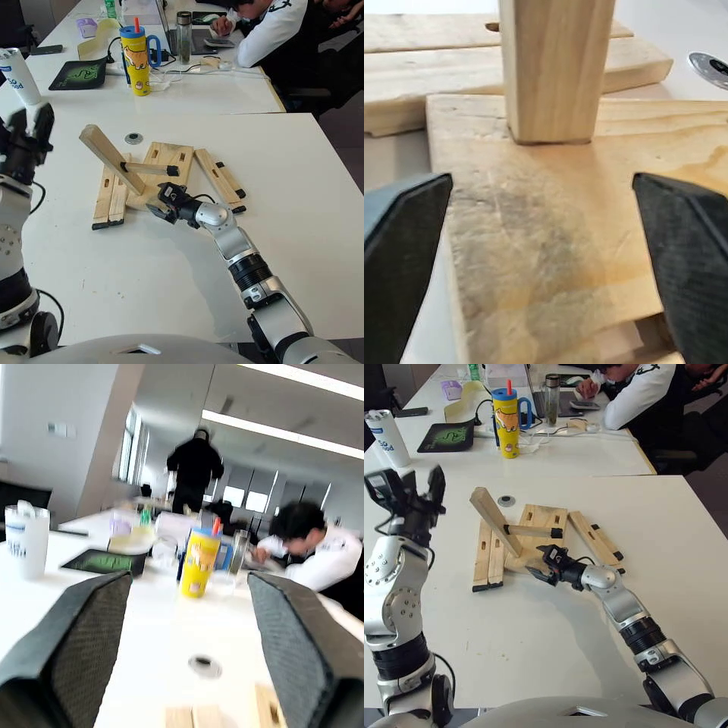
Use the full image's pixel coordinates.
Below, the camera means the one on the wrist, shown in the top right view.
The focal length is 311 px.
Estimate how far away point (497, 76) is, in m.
0.159
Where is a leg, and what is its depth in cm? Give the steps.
Position in the image: (560, 23)
Edges: (500, 27), (611, 27)
Size in pixels = 611 − 500 = 111 px
Actual size ≈ 3.8 cm
Depth = focal length × actual size ÷ size in pixels = 311 × 3.8 ÷ 111 = 10.6 cm
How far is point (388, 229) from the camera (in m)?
0.064
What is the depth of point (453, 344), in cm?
9.9
